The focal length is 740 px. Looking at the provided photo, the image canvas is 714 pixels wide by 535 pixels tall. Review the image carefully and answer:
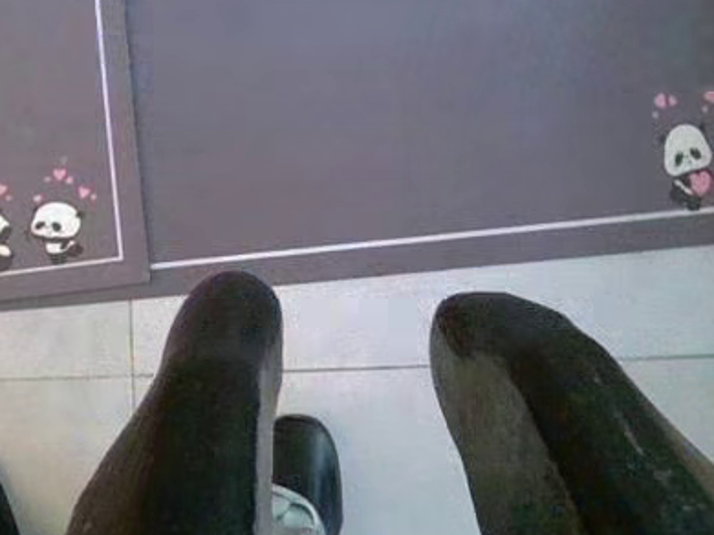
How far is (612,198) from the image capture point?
0.627 meters

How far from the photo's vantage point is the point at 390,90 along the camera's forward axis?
0.631m

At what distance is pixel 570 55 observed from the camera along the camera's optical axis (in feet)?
2.071

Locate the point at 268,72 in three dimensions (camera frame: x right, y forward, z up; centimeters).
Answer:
(-7.7, 63.2, 16.7)

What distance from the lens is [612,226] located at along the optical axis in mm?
627

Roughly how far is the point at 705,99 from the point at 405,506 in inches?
16.16

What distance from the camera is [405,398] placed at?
2.057 feet

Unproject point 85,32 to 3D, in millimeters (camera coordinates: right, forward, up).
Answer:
(-240, 633, 208)

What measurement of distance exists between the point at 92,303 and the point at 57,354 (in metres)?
0.056

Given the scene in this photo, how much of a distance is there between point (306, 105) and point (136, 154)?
15.4 cm

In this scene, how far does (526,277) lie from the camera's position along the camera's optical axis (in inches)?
24.65

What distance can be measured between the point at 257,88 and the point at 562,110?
0.254m

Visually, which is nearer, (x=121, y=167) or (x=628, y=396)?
(x=628, y=396)

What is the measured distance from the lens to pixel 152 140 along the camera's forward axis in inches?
24.82

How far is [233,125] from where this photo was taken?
630 millimetres

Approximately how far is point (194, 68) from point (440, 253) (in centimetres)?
26.4

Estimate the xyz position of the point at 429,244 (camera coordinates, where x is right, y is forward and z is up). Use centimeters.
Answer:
(5.8, 62.6, 1.8)

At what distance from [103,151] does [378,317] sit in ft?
0.916

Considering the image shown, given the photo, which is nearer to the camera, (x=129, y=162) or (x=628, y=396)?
(x=628, y=396)

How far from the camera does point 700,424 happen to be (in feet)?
2.042
